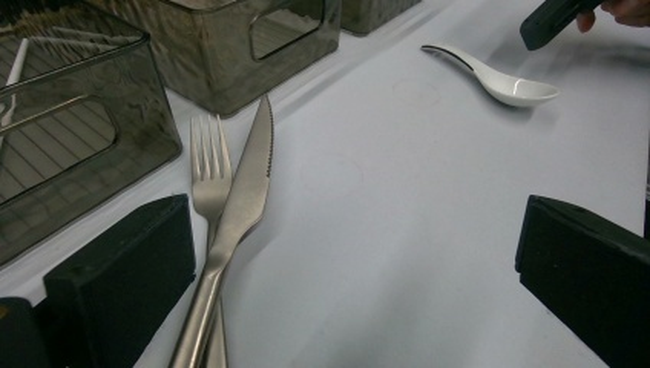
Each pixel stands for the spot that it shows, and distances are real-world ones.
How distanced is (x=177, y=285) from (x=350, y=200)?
0.13 meters

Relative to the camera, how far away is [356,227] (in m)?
0.19

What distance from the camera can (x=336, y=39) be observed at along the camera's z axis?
308mm

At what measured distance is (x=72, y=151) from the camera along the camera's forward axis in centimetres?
21.0

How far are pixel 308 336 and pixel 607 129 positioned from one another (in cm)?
27.8

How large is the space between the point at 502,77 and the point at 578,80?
8.5 centimetres

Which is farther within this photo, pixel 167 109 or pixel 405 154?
pixel 405 154

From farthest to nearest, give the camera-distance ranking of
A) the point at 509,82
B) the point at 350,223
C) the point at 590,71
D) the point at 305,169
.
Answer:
the point at 590,71 → the point at 509,82 → the point at 305,169 → the point at 350,223

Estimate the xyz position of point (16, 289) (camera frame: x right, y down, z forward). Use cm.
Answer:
(-14.4, 4.9, 15.4)

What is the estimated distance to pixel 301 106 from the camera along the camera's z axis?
10.15 inches

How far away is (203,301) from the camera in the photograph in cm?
14.5

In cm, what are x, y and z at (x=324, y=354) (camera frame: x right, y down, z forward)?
(0.0, 7.4, 14.3)

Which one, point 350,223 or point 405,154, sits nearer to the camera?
point 350,223

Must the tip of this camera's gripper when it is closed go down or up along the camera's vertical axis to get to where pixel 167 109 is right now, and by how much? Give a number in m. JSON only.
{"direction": "up", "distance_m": 0.051}

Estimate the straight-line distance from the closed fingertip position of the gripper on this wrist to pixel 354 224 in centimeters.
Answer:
7.7

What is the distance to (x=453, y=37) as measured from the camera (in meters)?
0.35

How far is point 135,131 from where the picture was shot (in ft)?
0.59

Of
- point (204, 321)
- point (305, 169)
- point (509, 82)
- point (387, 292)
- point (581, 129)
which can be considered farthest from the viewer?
point (509, 82)

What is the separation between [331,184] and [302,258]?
0.176 ft

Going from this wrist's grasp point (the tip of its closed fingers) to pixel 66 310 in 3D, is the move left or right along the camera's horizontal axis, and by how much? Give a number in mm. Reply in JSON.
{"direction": "left", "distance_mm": 51}

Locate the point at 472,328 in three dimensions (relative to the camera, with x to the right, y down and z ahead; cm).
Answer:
(6.9, 6.7, 15.4)

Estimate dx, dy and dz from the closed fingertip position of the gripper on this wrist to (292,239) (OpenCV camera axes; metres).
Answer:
(-0.027, 0.023, 0.066)

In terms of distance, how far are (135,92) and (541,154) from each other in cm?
26.3

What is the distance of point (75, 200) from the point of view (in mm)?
173

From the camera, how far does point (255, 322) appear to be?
15.0 cm

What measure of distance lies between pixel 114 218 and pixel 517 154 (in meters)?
0.26

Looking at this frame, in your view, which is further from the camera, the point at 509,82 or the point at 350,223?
the point at 509,82
